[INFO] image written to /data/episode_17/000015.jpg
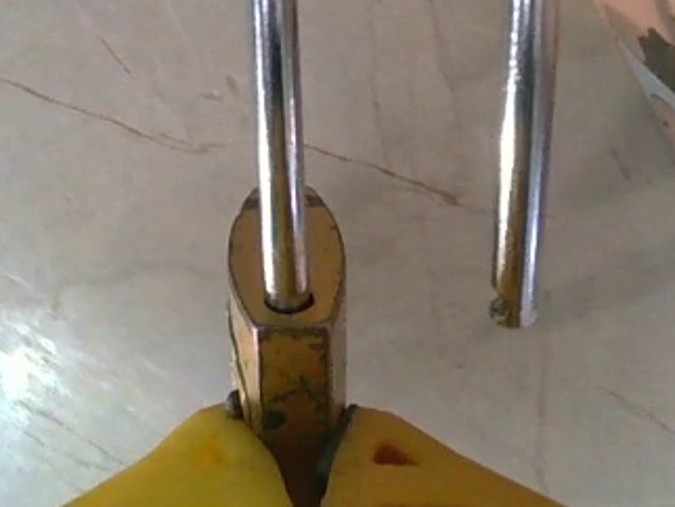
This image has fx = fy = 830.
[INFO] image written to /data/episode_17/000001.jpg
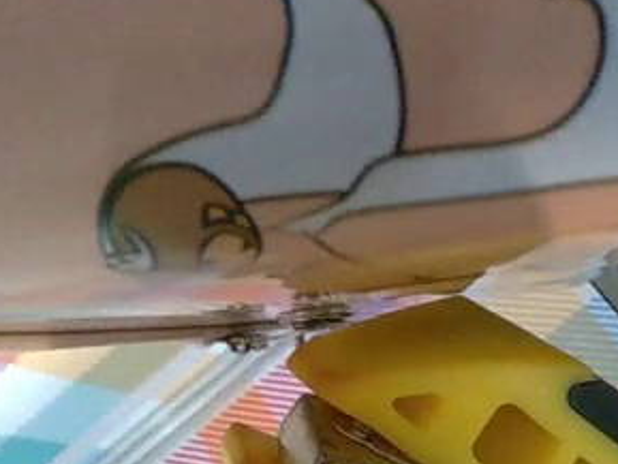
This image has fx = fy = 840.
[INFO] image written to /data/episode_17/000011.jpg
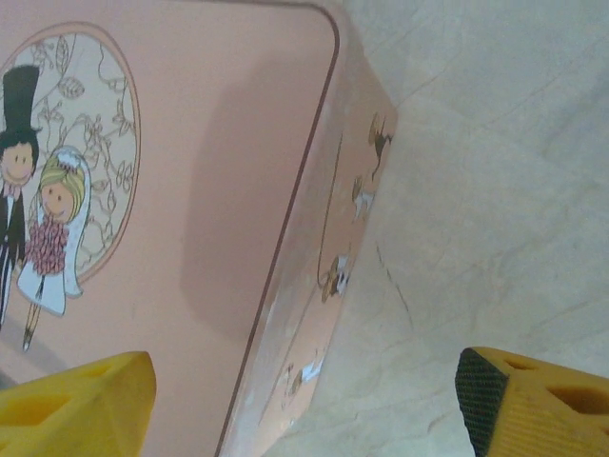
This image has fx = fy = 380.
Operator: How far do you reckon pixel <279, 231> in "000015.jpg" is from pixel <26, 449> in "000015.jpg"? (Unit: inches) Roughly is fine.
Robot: 3 in
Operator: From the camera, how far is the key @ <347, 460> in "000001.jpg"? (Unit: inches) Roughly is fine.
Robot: 4 in
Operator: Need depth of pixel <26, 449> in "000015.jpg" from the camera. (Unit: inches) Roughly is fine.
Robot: 5 in
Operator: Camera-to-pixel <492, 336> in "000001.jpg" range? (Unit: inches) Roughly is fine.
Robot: 4 in
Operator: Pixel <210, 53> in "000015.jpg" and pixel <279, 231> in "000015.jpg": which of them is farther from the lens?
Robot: pixel <210, 53> in "000015.jpg"
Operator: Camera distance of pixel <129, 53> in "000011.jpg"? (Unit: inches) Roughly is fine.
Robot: 5 in
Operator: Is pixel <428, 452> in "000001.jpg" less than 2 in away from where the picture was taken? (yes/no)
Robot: no
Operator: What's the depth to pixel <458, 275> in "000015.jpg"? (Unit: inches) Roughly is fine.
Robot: 5 in
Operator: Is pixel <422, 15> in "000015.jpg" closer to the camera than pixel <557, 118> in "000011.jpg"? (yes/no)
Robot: yes
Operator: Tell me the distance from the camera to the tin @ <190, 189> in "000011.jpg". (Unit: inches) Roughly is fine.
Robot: 5 in
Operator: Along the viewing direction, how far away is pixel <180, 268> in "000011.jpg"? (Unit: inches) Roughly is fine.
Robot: 5 in
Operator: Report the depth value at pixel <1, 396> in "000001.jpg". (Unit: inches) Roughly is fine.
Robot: 30 in
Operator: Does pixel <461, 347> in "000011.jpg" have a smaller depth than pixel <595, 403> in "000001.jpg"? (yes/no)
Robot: no
